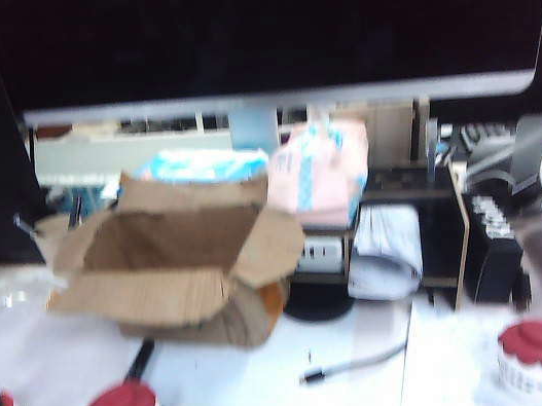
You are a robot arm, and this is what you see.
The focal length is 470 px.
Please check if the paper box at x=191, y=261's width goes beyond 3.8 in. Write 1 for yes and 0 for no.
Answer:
1
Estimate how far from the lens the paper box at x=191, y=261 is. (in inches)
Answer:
That's 24 in.
